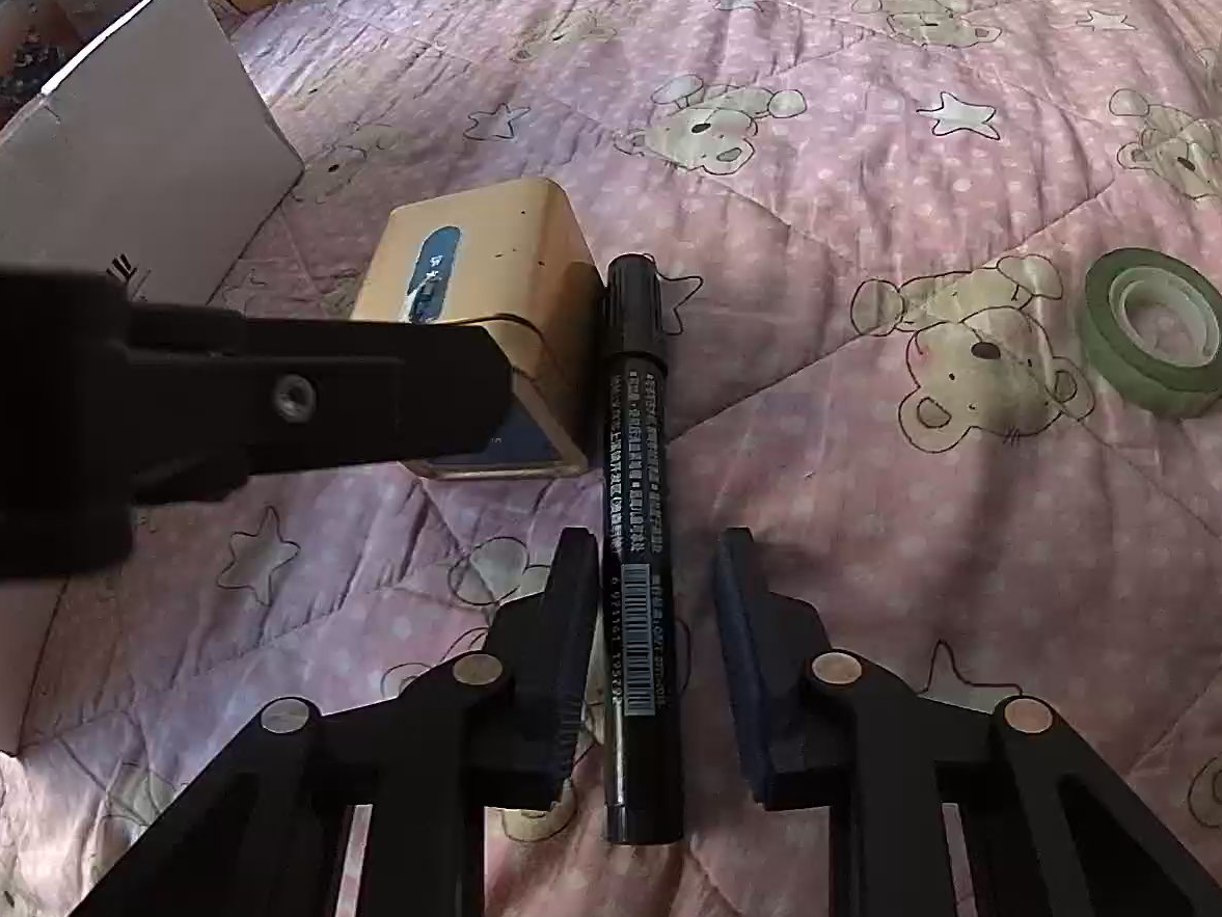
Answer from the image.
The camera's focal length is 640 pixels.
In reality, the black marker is 13 millimeters wide.
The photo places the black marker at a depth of 120 millimeters.
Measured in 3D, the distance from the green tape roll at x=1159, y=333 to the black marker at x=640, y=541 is 137 millimeters.
